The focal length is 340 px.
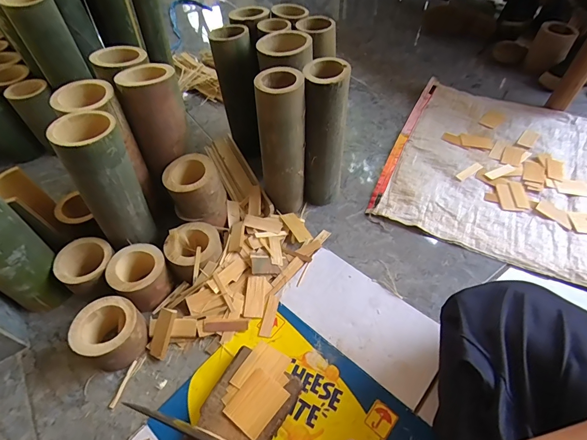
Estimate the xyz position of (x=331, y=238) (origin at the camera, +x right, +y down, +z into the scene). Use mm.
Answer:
(76, 36, 683)

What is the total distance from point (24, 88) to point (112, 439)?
755 millimetres

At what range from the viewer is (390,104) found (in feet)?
3.23

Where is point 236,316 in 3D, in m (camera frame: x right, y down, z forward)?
(-0.095, 0.161, 0.565)

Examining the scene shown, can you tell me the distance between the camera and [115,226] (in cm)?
56.3

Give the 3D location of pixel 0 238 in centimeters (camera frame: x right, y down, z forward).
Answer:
(-41.1, 2.6, 47.7)

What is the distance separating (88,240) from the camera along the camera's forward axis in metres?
0.59

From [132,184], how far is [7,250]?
193 millimetres

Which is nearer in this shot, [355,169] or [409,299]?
[409,299]

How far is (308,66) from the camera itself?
58.9 cm

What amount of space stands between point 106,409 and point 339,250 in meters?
0.45

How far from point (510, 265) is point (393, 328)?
273 millimetres

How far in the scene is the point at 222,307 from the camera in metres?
0.57

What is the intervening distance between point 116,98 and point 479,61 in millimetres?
1223

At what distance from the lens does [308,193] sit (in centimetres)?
73.2

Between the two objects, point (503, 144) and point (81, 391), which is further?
point (503, 144)

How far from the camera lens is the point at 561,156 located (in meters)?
0.82

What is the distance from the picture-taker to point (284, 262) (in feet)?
2.09

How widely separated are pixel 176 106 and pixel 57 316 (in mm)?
417

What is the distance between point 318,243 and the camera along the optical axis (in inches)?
26.25

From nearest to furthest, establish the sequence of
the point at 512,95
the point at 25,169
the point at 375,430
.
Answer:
the point at 375,430, the point at 25,169, the point at 512,95

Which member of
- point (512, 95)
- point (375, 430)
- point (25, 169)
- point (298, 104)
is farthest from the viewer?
point (512, 95)
